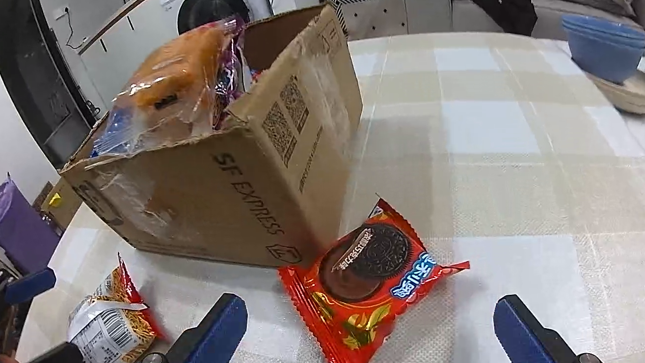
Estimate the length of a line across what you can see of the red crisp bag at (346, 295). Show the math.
Actual span ≈ 6.8 cm
Edge pixels: (311, 331), (413, 230)
Span in the image = √((413 − 311)² + (331 − 230)²) = 144 px
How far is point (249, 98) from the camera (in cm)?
9.8
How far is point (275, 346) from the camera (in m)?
0.143
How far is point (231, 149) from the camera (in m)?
0.099
